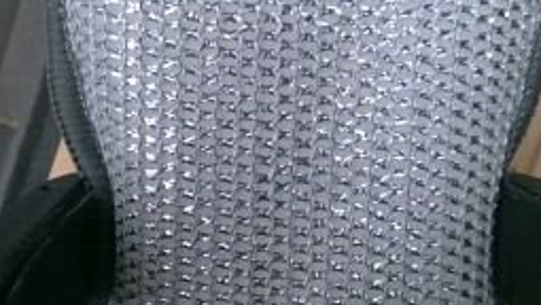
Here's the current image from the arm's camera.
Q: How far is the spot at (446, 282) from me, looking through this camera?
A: 8.3 centimetres
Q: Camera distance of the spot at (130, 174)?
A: 7.9 centimetres
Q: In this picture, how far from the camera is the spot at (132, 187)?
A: 7.9 centimetres
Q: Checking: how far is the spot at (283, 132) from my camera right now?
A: 7.9 centimetres
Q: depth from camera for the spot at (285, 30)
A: 7.8 centimetres
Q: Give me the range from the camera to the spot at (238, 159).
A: 7.8 centimetres
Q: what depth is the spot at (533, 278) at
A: 7.9 centimetres
